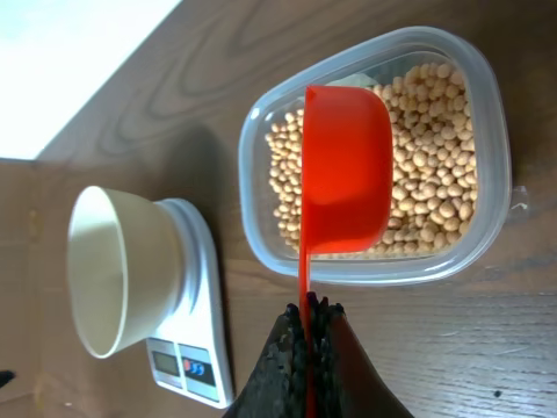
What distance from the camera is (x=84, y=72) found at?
2.008ft

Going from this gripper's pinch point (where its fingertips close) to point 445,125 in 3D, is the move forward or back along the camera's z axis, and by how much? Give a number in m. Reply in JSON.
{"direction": "forward", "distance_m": 0.087}

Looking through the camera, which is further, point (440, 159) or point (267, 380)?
point (440, 159)

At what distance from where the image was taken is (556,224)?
185 mm

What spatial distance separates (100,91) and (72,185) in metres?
0.22

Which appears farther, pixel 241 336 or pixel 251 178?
pixel 241 336

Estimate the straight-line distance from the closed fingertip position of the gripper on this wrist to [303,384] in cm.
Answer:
2.9

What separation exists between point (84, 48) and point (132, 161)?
171 millimetres

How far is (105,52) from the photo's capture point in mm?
559

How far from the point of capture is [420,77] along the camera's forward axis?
0.18 m

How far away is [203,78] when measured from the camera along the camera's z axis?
1.388 ft

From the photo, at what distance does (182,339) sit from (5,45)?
462 mm

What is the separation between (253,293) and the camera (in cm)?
36.2

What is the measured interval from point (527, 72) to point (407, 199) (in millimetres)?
95

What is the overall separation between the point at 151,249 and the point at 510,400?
29.2 centimetres

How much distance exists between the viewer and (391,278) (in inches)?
7.01

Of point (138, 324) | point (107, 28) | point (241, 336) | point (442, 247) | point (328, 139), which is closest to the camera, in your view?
point (328, 139)

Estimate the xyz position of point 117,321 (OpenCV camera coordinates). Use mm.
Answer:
(-178, 125, 429)

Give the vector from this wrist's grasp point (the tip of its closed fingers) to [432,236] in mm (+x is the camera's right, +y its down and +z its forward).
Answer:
(69, -21, 83)

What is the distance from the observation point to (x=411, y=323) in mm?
243

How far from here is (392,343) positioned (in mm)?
254

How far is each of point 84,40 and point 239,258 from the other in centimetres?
38.9

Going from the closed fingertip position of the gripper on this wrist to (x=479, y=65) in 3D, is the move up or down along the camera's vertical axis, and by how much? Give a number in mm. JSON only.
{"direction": "up", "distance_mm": 92}

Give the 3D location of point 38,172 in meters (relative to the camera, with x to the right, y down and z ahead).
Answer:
(-0.605, -0.093, 0.984)

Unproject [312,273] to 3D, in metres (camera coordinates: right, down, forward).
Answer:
(0.020, 0.037, 0.215)

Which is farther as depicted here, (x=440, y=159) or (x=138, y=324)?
(x=138, y=324)

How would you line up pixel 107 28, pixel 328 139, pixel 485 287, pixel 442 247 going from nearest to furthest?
1. pixel 328 139
2. pixel 442 247
3. pixel 485 287
4. pixel 107 28
